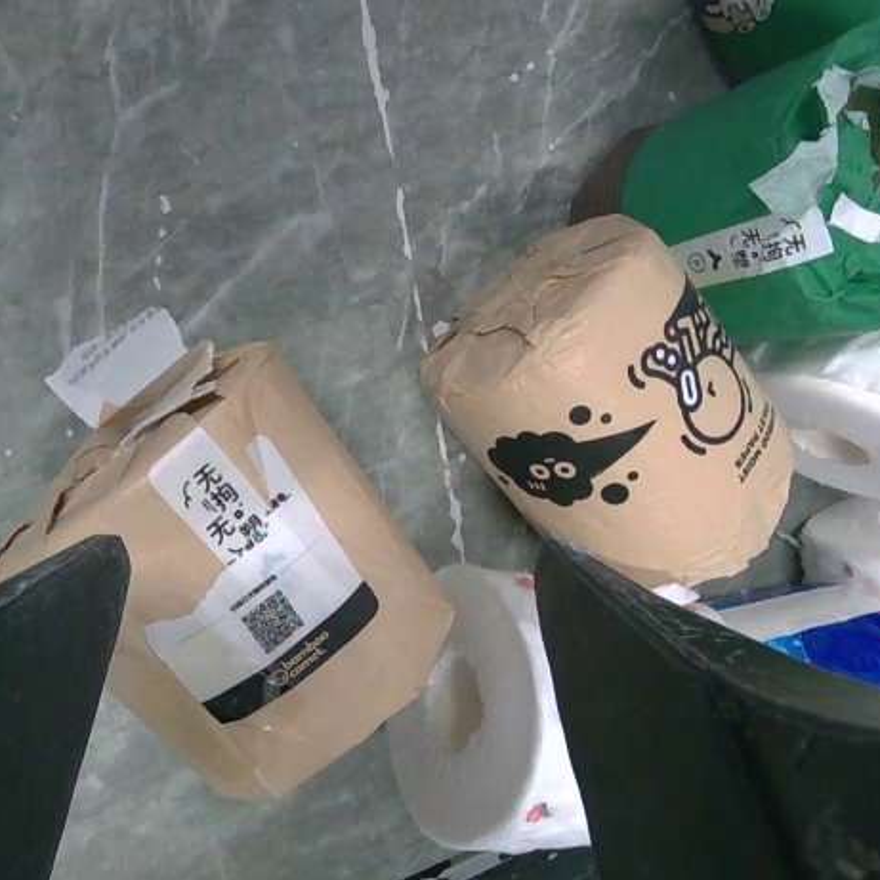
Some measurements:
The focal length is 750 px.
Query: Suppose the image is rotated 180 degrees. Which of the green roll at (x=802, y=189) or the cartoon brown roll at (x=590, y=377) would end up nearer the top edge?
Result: The cartoon brown roll.
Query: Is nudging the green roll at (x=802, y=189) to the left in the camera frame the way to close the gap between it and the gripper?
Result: Yes.
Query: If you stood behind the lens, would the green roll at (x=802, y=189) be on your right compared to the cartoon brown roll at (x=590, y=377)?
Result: Yes.
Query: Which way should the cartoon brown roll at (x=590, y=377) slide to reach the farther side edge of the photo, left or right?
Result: Left.
